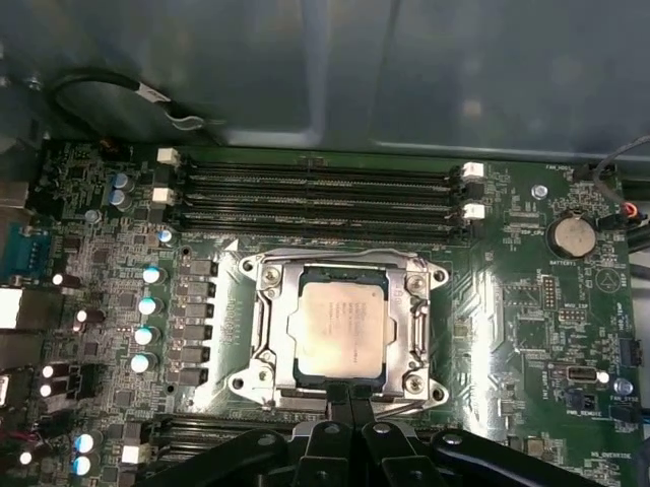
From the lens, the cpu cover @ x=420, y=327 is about 18.8 centimeters away.
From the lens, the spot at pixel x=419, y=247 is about 20.0 centimeters away.
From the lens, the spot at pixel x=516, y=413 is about 18.6 centimeters away.
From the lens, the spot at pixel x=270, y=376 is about 18.3 centimeters away.
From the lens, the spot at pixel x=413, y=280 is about 19.3 centimeters away.
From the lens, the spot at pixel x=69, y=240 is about 20.1 centimeters away.
